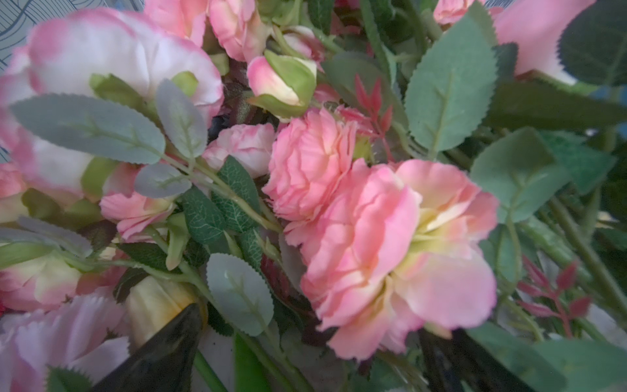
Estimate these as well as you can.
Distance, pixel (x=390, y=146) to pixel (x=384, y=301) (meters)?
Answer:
0.062 meters
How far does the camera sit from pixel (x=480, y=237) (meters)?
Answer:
0.067 meters
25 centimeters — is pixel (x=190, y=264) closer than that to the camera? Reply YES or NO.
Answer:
YES
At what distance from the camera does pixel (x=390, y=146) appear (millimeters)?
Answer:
98 millimeters
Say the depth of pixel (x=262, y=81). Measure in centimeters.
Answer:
10.1 centimeters
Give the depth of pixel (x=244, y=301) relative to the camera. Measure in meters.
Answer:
0.099 meters
